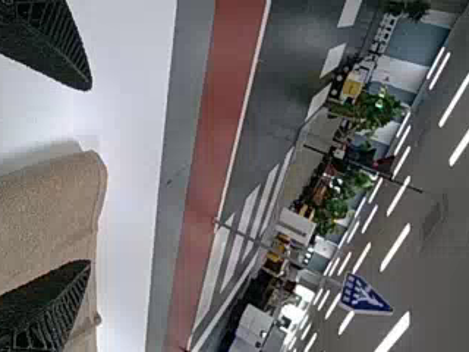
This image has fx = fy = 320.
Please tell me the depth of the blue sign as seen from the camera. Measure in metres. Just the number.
3.03
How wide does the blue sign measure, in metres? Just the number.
0.45
